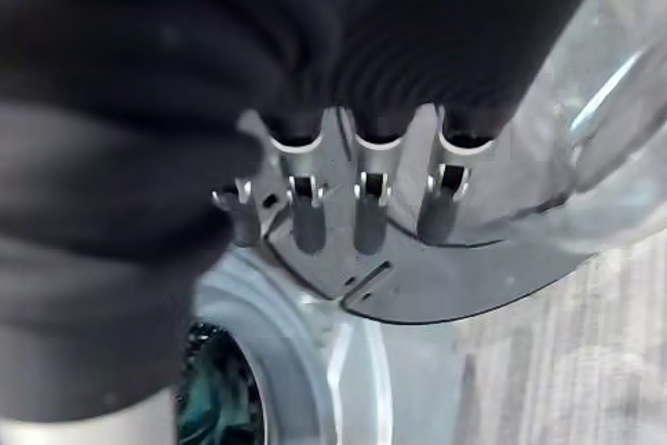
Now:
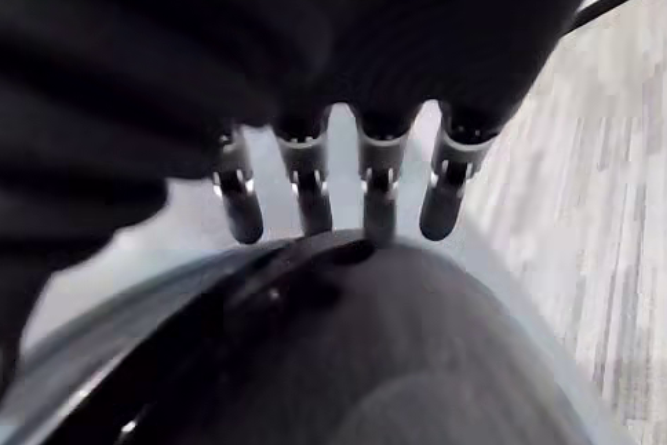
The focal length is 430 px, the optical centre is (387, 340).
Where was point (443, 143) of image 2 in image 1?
on the gripper
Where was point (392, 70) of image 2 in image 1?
on the gripper
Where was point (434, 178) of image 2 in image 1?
on the gripper
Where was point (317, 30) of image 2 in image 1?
on the gripper
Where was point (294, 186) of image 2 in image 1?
on the gripper
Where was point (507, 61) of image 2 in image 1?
on the gripper
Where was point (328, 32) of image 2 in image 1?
on the gripper
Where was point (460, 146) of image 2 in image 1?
on the gripper
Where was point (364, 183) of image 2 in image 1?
on the gripper
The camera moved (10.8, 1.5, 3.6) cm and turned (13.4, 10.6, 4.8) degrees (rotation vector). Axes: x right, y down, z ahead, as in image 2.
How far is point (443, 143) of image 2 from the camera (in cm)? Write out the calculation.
Same point in image 1: it moves with the camera, so can't triangulate
Depth ≈ 12.5 cm
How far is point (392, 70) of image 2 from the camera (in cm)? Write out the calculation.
Same point in image 1: it moves with the camera, so can't triangulate
Depth ≈ 7.5 cm
